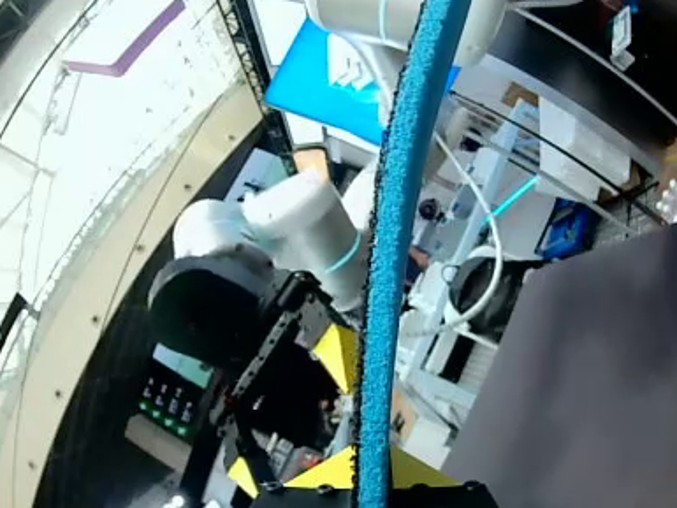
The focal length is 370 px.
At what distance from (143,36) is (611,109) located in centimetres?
248.5

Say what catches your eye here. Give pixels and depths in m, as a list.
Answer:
- insole (389, 227): 0.066 m

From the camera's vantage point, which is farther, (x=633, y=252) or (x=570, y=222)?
(x=570, y=222)

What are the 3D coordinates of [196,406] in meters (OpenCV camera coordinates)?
(-2.469, 2.486, 5.585)

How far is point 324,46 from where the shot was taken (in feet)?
4.30

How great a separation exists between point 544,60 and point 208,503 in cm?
716.8

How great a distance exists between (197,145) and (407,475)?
6088 mm

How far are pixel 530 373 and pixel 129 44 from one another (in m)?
2.28

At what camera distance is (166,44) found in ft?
12.59

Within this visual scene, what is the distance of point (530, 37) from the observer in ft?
4.65

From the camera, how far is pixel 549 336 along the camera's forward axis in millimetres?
658

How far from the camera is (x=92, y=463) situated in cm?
461.3

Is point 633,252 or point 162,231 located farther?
point 162,231

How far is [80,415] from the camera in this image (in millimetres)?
4430

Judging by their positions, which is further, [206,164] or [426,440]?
[206,164]

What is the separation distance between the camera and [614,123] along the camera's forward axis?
1425mm

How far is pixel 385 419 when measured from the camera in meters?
0.07

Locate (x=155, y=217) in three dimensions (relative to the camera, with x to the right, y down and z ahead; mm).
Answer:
(-2798, -636, 5210)
